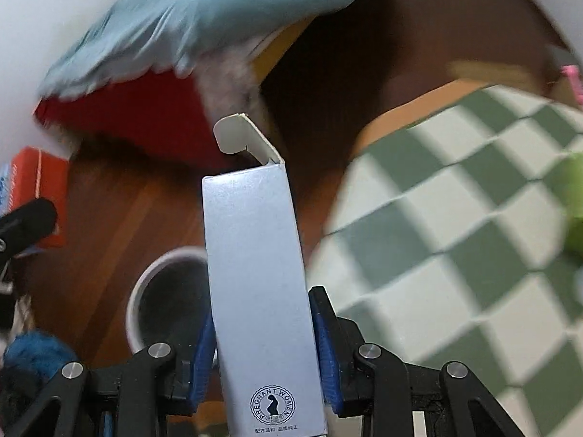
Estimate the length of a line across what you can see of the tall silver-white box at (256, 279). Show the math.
Physical size ≈ 3.6 cm
Opposite edges: (209, 286), (304, 273)
Size in the image = √((304 − 209)² + (286 − 273)²) = 96 px
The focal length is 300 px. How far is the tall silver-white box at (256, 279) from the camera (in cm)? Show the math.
Distance from the camera = focal length × physical size / size in the image = 300 × 3.6 / 96 = 11.2 cm
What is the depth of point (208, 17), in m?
0.459
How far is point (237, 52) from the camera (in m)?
0.581
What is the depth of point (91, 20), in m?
1.417
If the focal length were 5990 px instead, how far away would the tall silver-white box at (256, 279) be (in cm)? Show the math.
Distance from the camera = focal length × physical size / size in the image = 5990 × 3.6 / 96 = 224.6 cm
